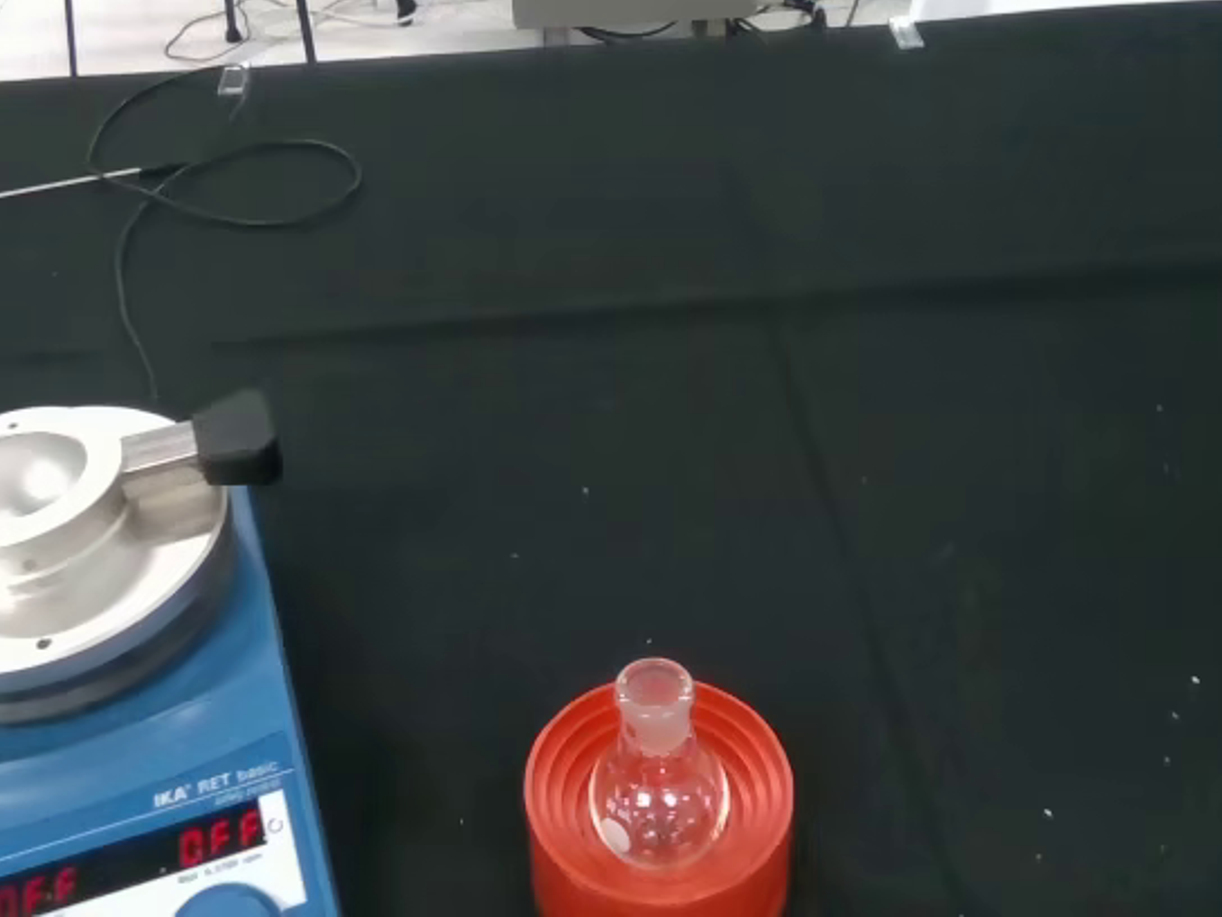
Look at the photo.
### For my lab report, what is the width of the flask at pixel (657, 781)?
4.3cm

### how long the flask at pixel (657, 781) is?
7.0cm

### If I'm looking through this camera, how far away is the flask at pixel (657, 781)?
46.8cm

